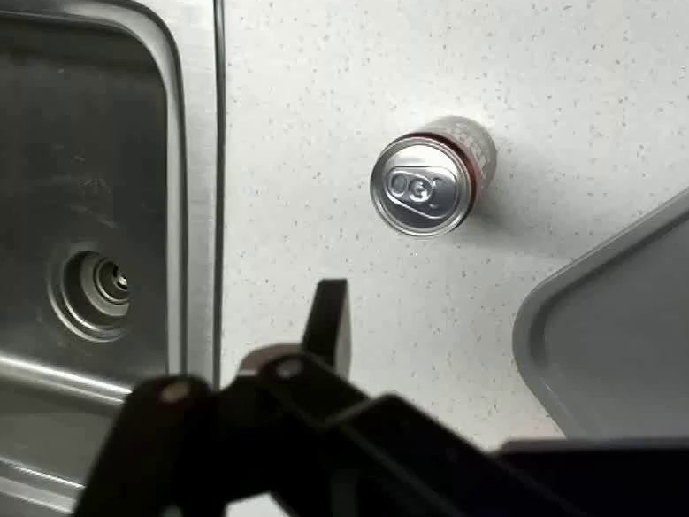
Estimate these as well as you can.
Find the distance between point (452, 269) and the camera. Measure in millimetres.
Roughly 449 mm

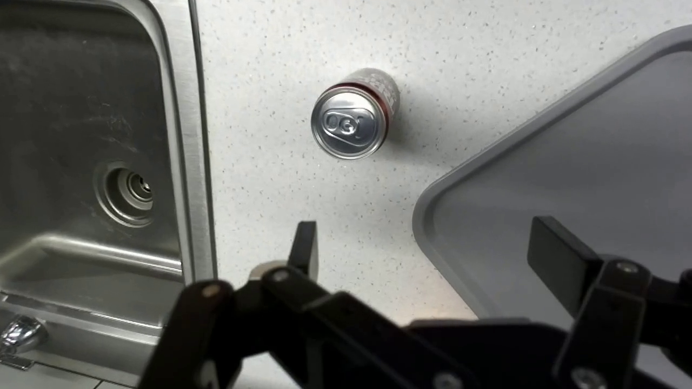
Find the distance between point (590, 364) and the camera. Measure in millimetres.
Roughly 73 mm

